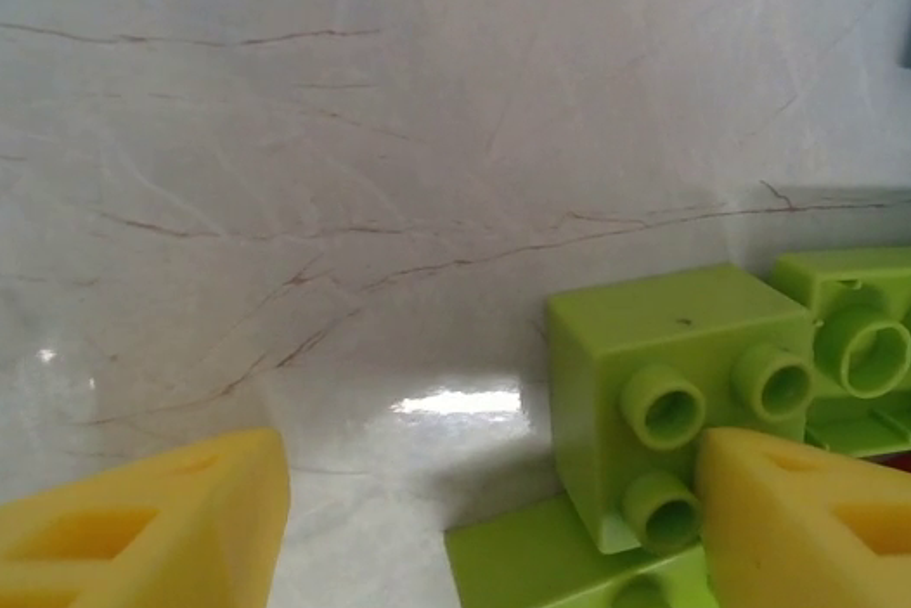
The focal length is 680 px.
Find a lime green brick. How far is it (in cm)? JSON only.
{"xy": [686, 387], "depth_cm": 8.3}
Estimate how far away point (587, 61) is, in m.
0.093
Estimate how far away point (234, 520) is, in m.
0.075
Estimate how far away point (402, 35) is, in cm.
8.7
